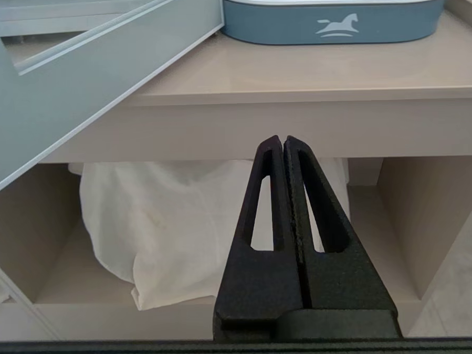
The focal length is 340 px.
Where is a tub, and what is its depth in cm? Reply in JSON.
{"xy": [332, 12], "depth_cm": 43.6}
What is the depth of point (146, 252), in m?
0.70
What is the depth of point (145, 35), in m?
0.33
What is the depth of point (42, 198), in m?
0.75
